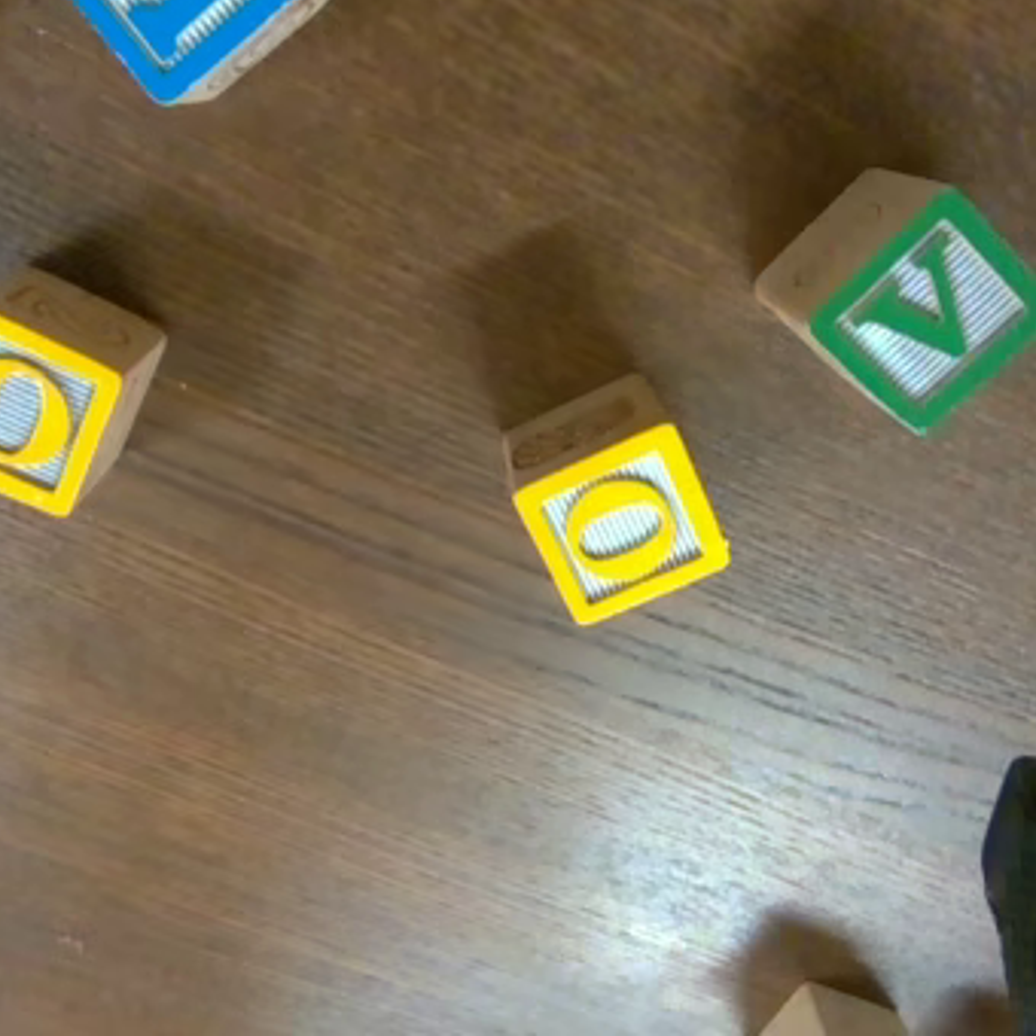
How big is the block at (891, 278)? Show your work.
True span ≈ 4.0 cm
Opposite edges: (826, 213), (990, 377)
Span in the image = √((990 − 826)² + (377 − 213)²) = 232 px
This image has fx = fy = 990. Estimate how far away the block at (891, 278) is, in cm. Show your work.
Distance = focal length × true span ÷ span in the image = 990 × 4.0 ÷ 232 = 17.1 cm
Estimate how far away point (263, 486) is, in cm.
20.4
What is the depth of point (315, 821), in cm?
23.8
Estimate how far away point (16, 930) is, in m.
0.253
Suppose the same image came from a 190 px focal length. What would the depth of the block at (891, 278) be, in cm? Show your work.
Distance = focal length × true span ÷ span in the image = 190 × 4.0 ÷ 232 = 3.3 cm
